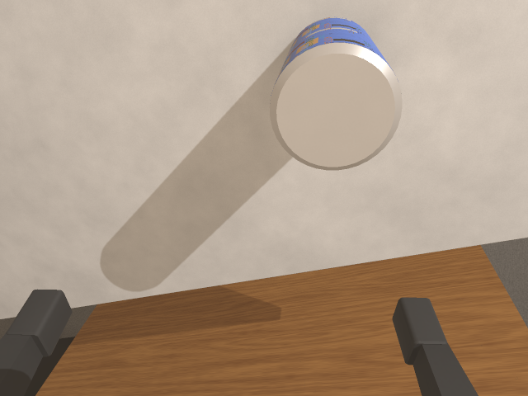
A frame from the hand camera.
The distance separating the can from the fingertips is 0.116m.
Measured against the claw, pixel [143, 137] lies left.
The TCP must translate sideways to align with pixel [281, 58], by 0.020m right.
To be level with pixel [243, 53], the gripper must still advance 0.234m.
The forward distance from the fingertips along the approach axis to pixel [143, 137] is 0.238m.
